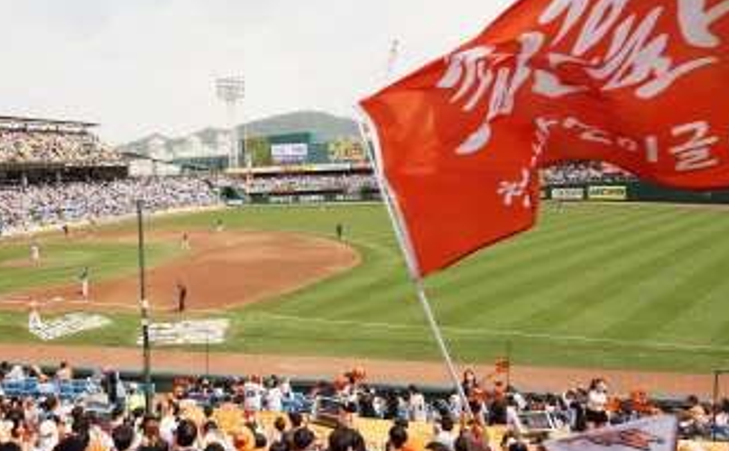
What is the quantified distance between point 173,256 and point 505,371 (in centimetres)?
2649

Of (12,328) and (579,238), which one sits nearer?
(12,328)

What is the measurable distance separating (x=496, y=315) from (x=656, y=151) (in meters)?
20.1

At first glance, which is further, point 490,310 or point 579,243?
point 579,243

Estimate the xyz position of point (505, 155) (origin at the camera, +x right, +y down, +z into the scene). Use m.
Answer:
(1.09, -0.55, 5.67)

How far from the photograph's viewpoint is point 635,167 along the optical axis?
530 centimetres

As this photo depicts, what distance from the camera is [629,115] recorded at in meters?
5.24

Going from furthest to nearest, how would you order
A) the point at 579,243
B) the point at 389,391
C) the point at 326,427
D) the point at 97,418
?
1. the point at 579,243
2. the point at 389,391
3. the point at 97,418
4. the point at 326,427

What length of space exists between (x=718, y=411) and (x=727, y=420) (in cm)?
103

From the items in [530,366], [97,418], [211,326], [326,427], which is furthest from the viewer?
[211,326]

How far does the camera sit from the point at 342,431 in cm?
630

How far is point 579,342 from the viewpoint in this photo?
21678mm

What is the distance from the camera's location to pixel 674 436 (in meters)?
4.60

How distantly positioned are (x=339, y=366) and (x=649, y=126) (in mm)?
15767

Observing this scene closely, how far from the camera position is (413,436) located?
34.7 ft

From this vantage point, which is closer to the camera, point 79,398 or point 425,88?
point 425,88

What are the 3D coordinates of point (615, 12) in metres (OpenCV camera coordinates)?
(1.74, -1.52, 5.23)

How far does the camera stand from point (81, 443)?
465cm

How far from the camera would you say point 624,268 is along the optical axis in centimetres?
3249

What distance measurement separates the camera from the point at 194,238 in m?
47.9

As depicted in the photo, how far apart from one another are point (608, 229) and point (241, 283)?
25691 millimetres

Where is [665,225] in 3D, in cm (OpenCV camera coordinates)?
(1895, 16, 4730)

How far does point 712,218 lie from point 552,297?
95.7 ft
